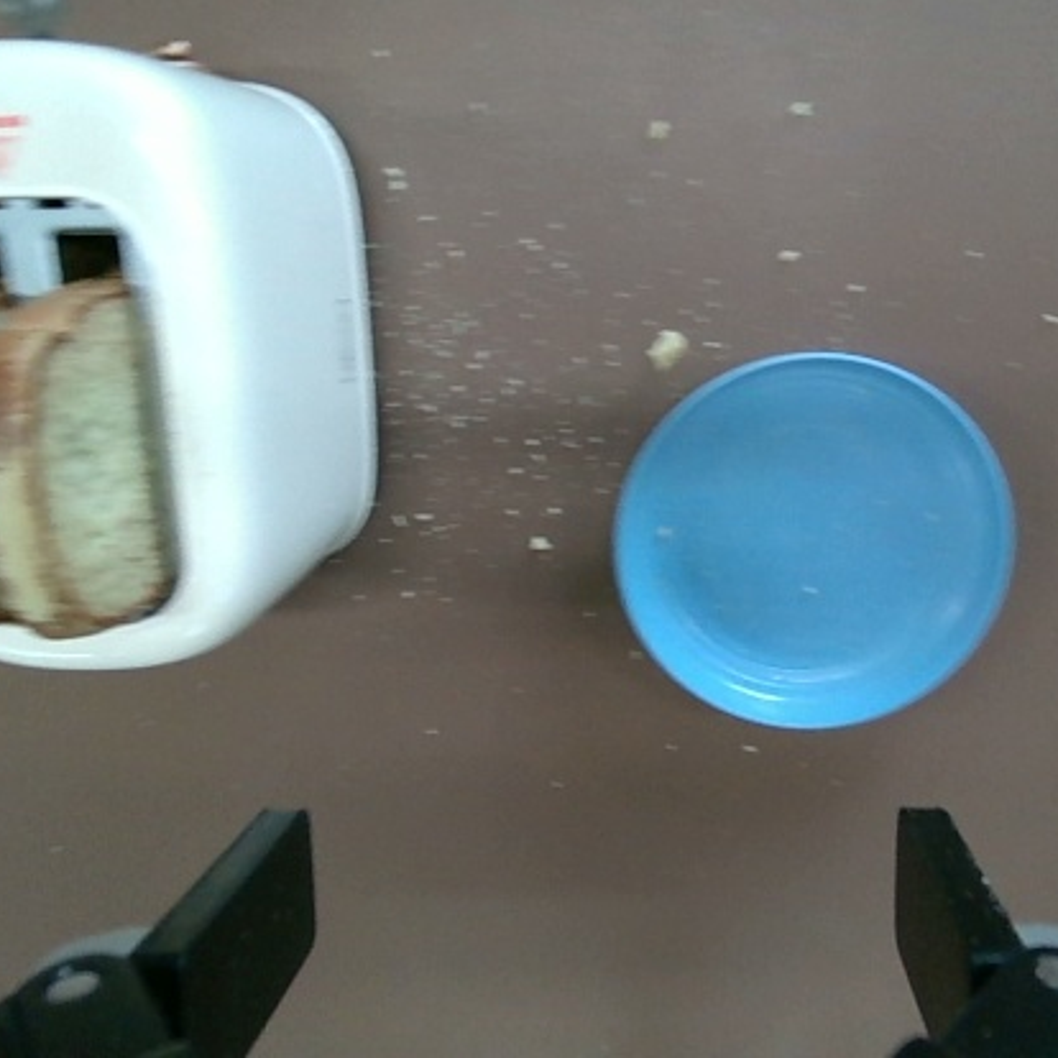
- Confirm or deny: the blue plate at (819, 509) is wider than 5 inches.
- Yes
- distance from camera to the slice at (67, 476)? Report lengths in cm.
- 30.4 centimetres
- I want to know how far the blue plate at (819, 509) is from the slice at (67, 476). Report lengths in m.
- 0.336 metres
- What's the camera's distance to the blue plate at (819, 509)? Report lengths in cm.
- 51.2 centimetres
